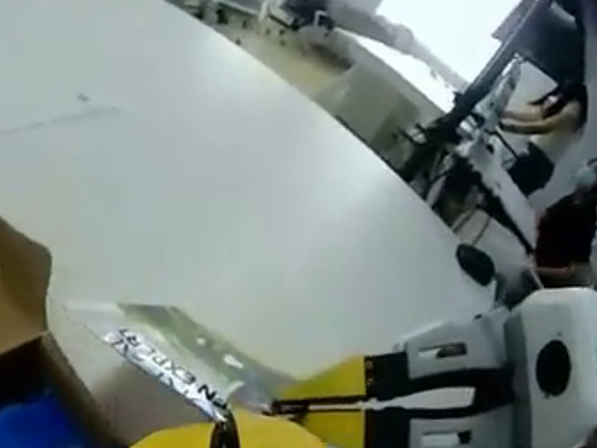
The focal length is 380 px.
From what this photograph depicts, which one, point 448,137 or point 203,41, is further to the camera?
point 448,137

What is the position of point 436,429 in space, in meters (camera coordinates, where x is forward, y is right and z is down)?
(0.155, 0.072, 0.095)

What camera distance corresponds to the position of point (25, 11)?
49.2cm

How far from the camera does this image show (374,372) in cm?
17.4

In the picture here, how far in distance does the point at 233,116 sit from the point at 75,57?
260 mm

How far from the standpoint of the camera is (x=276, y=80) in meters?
0.75

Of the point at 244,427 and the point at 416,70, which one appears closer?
the point at 244,427

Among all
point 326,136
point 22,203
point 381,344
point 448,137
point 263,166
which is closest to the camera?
point 22,203

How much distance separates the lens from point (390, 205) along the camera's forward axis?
61.0 cm

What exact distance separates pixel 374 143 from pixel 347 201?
2173 millimetres

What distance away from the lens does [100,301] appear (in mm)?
247

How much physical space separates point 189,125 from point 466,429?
448 millimetres

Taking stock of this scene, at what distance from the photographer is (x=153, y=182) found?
361mm

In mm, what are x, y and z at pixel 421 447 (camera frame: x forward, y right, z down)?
(152, 65, 103)

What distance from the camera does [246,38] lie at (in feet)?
11.53

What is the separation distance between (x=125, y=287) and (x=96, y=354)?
6.4 centimetres

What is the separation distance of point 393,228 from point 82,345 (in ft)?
1.51

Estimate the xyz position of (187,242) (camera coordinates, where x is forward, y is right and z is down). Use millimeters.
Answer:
(333, -101, 17)

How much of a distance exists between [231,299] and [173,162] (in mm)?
177

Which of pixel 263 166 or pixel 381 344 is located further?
pixel 263 166

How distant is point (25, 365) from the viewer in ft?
0.43

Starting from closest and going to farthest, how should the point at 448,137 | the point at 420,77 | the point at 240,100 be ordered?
the point at 240,100, the point at 448,137, the point at 420,77

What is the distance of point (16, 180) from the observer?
0.27 meters
